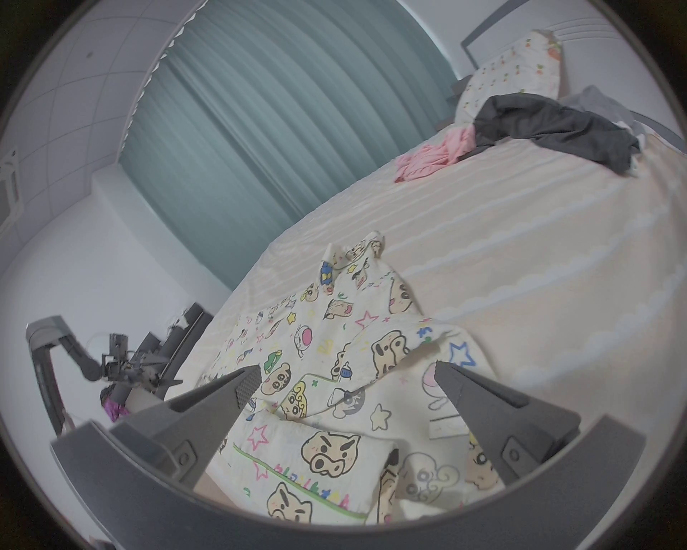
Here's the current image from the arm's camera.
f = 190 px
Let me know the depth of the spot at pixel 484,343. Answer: 12.1 cm
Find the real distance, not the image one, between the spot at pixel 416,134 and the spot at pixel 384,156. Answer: 29.7 cm
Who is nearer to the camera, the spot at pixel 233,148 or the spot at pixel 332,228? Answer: The spot at pixel 332,228
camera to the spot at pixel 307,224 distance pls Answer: 105.6 cm
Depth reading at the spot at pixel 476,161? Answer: 34.0 cm
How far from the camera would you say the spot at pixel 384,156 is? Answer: 124.6 cm
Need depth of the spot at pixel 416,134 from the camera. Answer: 110.8 cm
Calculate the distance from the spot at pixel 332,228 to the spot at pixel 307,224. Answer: 47.8 cm
